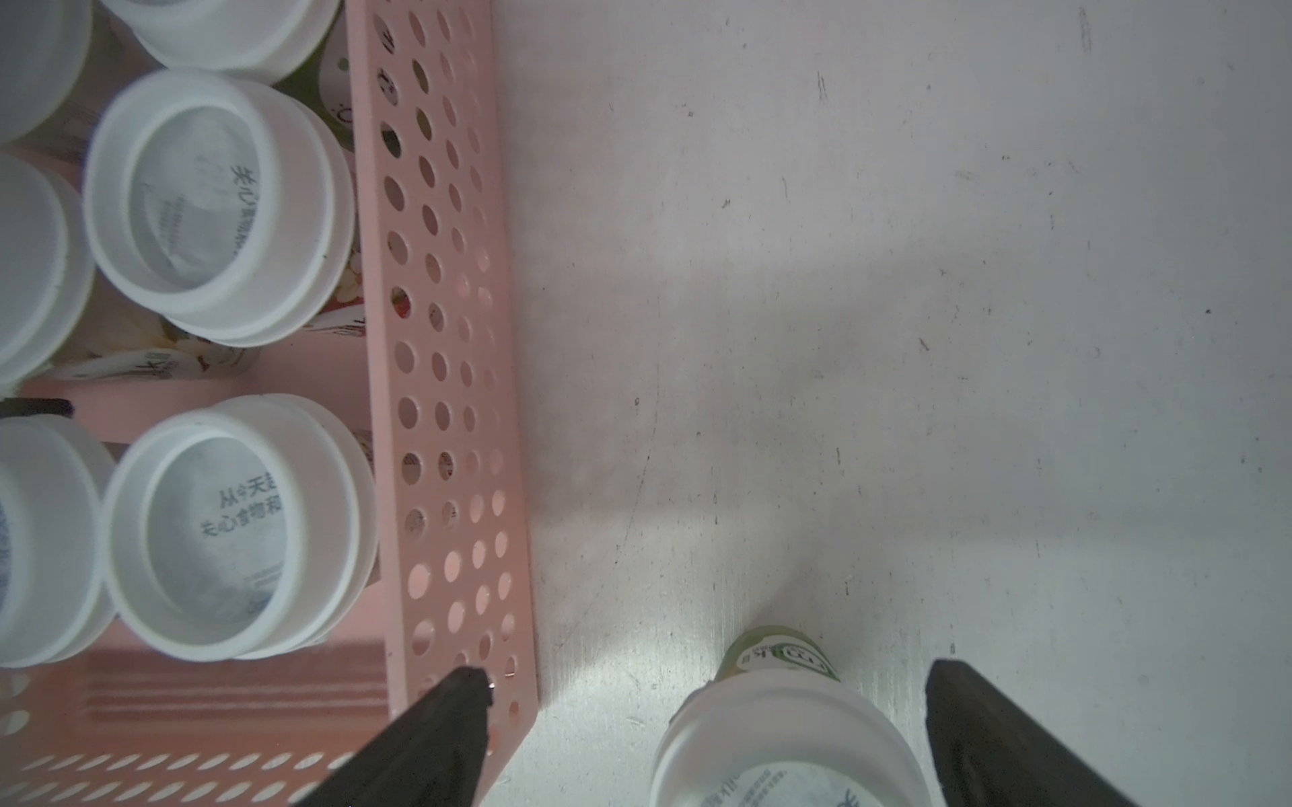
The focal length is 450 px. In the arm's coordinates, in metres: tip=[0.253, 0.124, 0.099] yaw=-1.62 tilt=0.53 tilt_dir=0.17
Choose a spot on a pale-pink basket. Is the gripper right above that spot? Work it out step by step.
Pale-pink basket: pixel (177, 727)
Spot straight below the gripper: (716, 569)
Offset right in the picture ≈ -0.244 m
Offset up in the picture ≈ -0.074 m
Picture right, in the arm's axes = (cos(yaw), sin(yaw)) = (cos(-1.62), sin(-1.62)) = (-0.049, -0.999)
Picture up, in the arm's axes = (-sin(yaw), cos(yaw)) = (0.999, -0.049)
Move = offset right · picture right + offset up · picture up = -0.244 · (-0.049, -0.999) + (-0.074) · (0.999, -0.049) = (-0.062, 0.247) m
Goal = tip + move = (0.253, 0.124) + (-0.062, 0.247) = (0.191, 0.371) m
Distance to move = √((-0.062)² + 0.247²) = 0.255 m
Lined up (within 0.02 m)? 0.255 ≥ 0.02, so no
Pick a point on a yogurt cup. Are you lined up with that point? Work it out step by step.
Yogurt cup: pixel (774, 738)
Spot straight below the gripper: (716, 569)
Offset right in the picture ≈ 0.016 m
Offset up in the picture ≈ -0.013 m
Picture right, in the arm's axes = (cos(yaw), sin(yaw)) = (cos(-1.62), sin(-1.62)) = (-0.049, -0.999)
Picture up, in the arm's axes = (-sin(yaw), cos(yaw)) = (0.999, -0.049)
Move = offset right · picture right + offset up · picture up = 0.016 · (-0.049, -0.999) + (-0.013) · (0.999, -0.049) = (-0.014, -0.015) m
Goal = tip + move = (0.253, 0.124) + (-0.014, -0.015) = (0.239, 0.109) m
Distance to move = √((-0.014)² + (-0.015)²) = 0.021 m
Lined up (within 0.02 m)? 0.021 ≥ 0.02, so no
